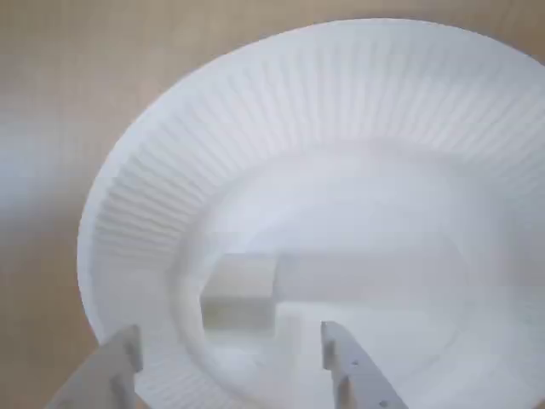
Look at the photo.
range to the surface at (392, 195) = 138 millimetres
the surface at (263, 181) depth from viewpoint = 137 millimetres
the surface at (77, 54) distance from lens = 130 millimetres
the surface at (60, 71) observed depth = 132 millimetres
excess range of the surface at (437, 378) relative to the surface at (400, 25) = 60 millimetres
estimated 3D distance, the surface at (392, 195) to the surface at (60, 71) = 117 millimetres
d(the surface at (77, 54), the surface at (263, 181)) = 77 millimetres
